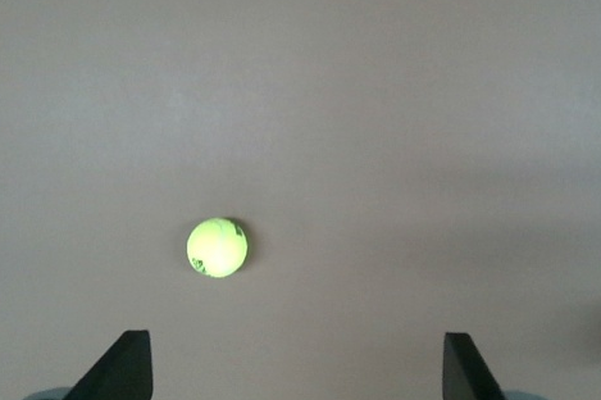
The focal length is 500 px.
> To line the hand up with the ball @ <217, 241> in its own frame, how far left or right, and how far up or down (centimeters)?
Left: 11.8 cm / down: 5.2 cm
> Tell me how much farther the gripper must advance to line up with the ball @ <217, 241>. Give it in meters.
0.404 m
